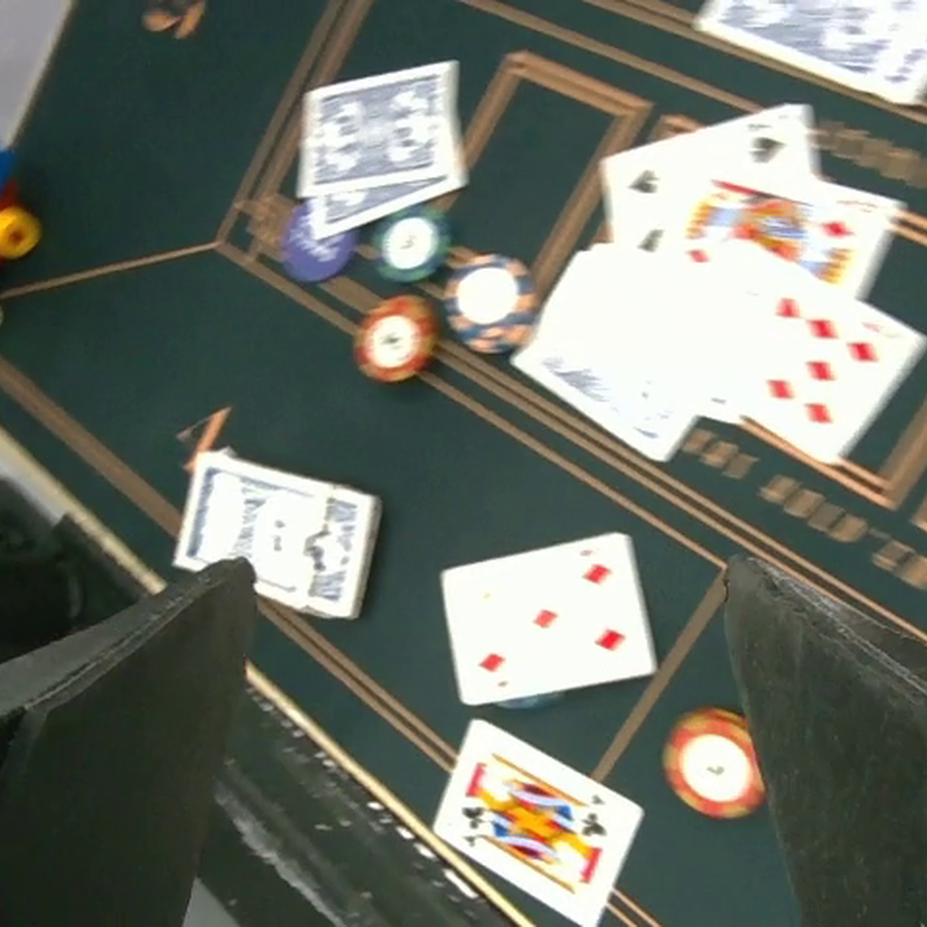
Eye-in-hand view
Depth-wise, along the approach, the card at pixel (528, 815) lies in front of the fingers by 71 mm.
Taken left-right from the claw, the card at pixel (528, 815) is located 20 mm right.
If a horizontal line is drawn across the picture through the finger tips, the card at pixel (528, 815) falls below it.
